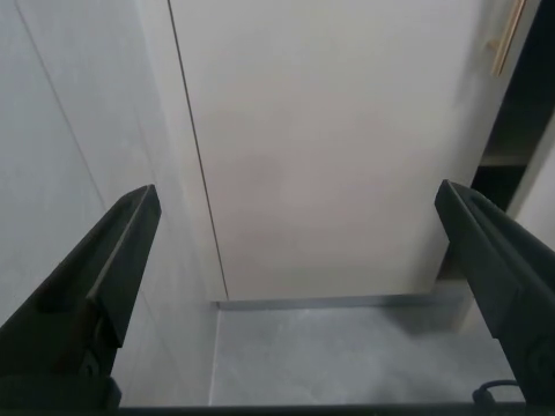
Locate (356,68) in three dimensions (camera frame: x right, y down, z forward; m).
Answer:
(0.092, -0.162, 0.439)

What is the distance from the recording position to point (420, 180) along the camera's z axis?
1.824 feet

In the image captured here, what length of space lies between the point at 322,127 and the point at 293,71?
85 millimetres

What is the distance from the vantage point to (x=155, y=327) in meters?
0.421

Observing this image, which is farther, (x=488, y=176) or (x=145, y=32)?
(x=488, y=176)

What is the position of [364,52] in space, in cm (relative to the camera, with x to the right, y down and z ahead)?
(9.9, -17.6, 42.7)

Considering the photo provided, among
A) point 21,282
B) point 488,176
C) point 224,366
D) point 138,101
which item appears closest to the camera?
point 21,282

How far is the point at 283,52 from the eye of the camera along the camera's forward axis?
423 millimetres

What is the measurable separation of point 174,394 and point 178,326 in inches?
3.33

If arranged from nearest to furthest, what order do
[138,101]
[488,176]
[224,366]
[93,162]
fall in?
[93,162] → [138,101] → [488,176] → [224,366]

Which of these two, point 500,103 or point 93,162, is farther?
point 500,103

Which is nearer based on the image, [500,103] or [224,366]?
[500,103]

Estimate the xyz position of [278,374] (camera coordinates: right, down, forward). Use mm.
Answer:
(1, 320, 713)

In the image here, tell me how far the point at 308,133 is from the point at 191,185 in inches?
7.16

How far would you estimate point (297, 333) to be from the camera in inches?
30.50

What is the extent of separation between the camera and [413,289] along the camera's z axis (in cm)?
73.7

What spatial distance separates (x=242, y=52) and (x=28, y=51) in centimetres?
23.7

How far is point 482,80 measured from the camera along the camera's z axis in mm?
456

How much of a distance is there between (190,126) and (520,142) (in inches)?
17.79

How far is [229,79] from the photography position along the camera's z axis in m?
0.439

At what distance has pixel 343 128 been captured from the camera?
49.2 centimetres

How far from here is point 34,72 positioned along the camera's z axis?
232mm

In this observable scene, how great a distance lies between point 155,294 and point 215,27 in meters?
0.300
